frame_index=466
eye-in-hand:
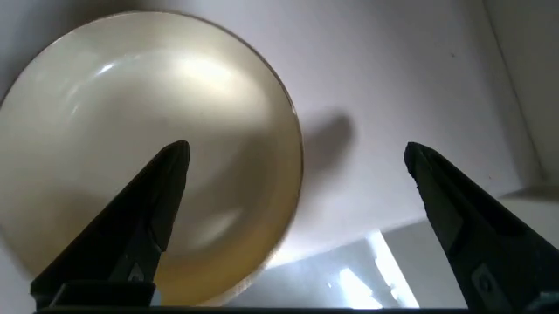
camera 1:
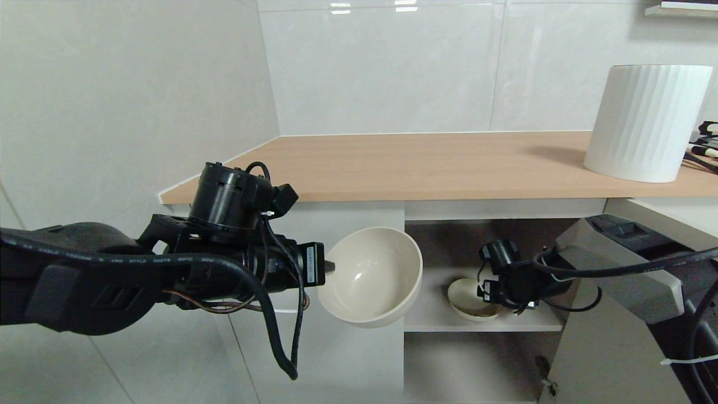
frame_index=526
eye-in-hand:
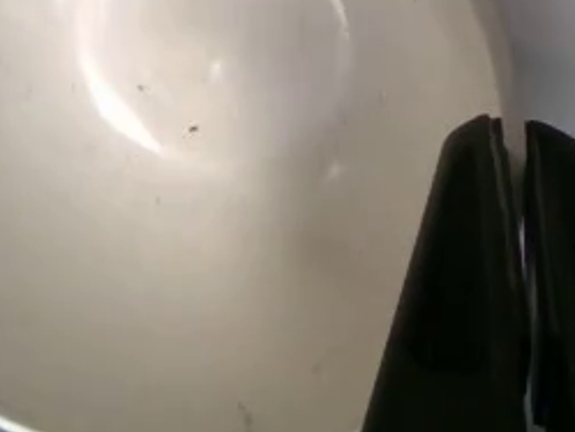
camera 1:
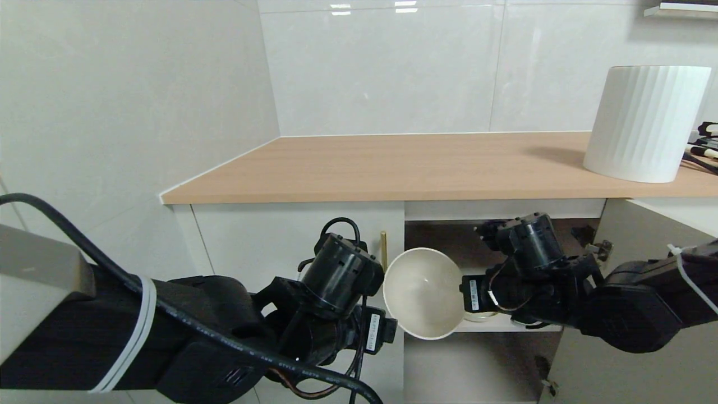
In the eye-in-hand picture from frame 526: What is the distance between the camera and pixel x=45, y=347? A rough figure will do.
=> 188mm.
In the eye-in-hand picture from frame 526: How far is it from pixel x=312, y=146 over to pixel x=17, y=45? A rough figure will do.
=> 75mm.
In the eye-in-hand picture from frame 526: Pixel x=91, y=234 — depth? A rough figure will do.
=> 201mm.
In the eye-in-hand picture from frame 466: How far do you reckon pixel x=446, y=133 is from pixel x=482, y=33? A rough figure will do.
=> 60mm.
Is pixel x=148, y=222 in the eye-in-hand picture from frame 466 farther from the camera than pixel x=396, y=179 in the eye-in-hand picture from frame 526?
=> No.
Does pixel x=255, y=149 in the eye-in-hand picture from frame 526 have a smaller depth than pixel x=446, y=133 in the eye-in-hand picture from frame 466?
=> No.
